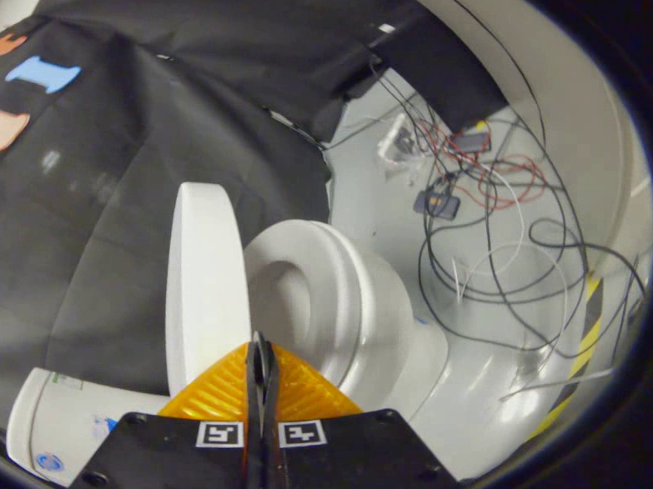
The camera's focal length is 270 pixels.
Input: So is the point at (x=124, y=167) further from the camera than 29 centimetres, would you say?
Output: Yes
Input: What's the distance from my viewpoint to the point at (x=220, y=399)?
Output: 8 centimetres
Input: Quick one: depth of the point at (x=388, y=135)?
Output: 78 centimetres
